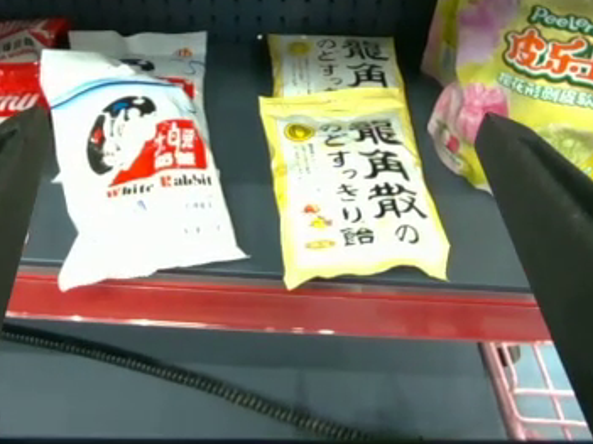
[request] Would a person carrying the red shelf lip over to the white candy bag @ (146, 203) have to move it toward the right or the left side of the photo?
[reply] left
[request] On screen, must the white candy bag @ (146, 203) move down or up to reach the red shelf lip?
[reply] down
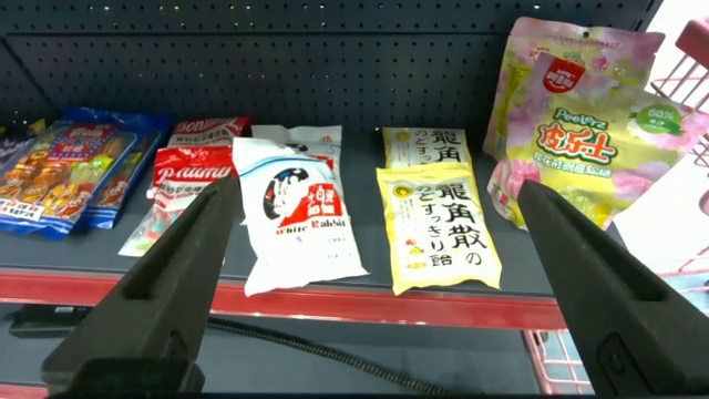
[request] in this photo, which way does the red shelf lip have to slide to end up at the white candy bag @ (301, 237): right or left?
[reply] left
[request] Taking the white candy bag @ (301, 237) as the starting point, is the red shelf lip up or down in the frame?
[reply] down
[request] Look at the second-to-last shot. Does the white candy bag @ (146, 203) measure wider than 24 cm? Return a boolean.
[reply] false
